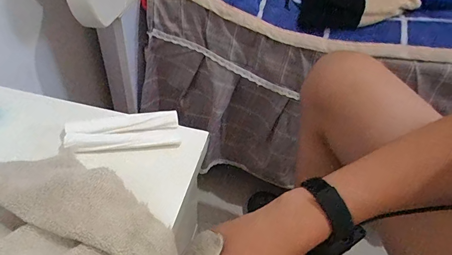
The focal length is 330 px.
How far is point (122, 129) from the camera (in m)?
0.38
